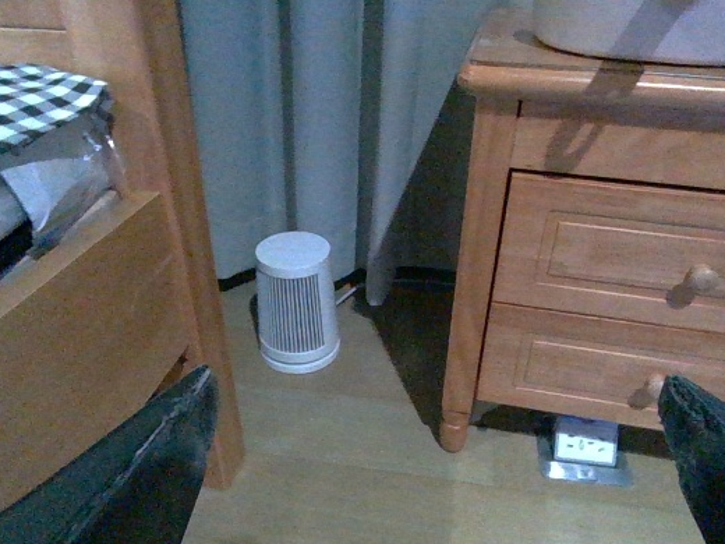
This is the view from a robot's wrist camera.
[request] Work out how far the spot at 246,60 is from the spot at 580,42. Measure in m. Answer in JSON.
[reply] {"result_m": 0.505}
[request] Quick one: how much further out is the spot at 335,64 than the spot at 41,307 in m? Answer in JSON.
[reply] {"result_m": 0.426}
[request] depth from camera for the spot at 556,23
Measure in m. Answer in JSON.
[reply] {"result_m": 0.474}
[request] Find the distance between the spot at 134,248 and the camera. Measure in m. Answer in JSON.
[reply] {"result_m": 0.423}
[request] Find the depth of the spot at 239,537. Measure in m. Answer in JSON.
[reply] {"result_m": 0.637}
